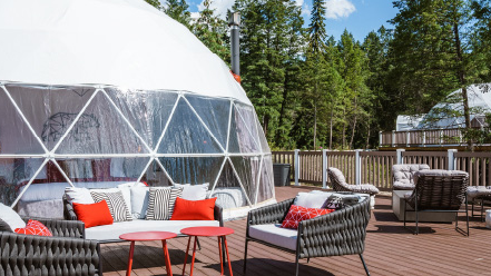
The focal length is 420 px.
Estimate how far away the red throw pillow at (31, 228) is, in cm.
397.3
